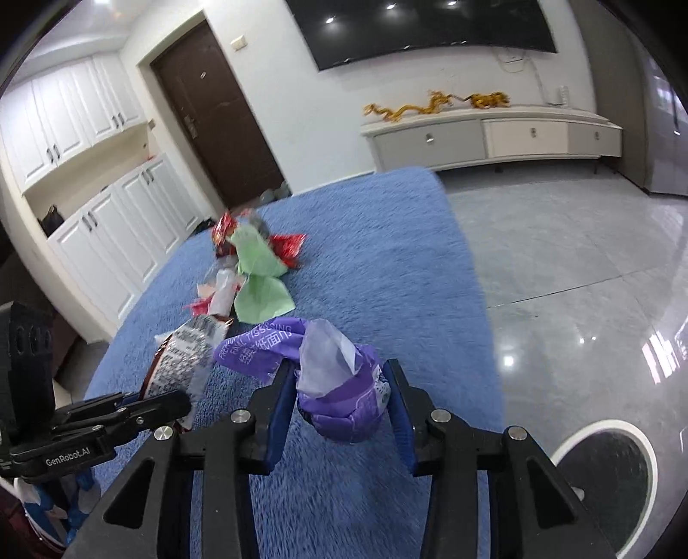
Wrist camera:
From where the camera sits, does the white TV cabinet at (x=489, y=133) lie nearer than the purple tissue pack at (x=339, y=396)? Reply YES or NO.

NO.

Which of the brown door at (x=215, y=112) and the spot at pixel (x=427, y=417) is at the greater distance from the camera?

I'd go with the brown door at (x=215, y=112).

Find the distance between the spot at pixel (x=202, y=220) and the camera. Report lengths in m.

2.248 m from the camera.

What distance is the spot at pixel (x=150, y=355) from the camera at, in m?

It's roughly 0.279 m from the lens.

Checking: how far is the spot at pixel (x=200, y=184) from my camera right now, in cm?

205.1 cm from the camera.

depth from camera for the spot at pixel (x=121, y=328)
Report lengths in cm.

Somewhere near 38.5 cm.

